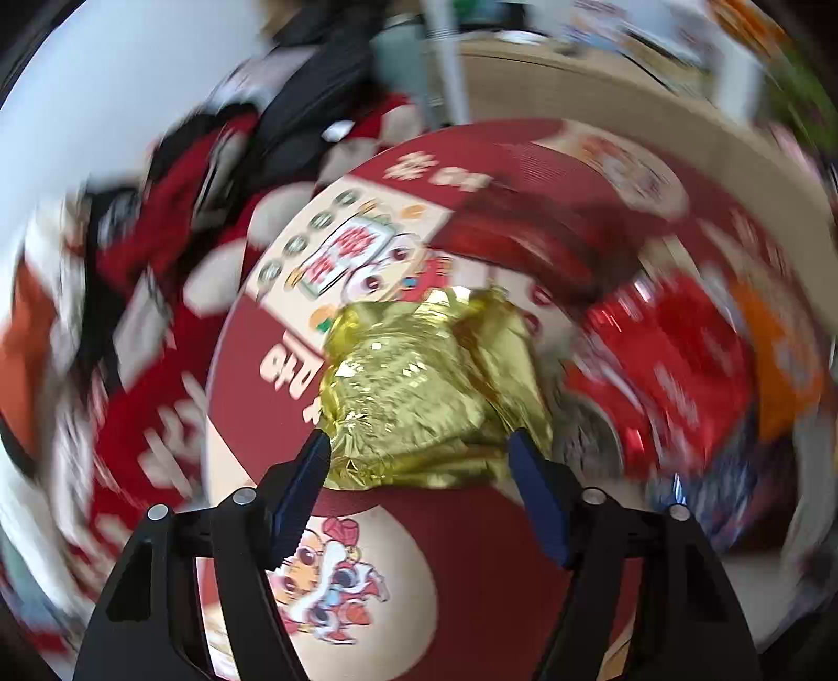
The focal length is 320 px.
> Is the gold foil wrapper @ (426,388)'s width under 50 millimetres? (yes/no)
no
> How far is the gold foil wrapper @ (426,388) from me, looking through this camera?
approximately 5.8 inches
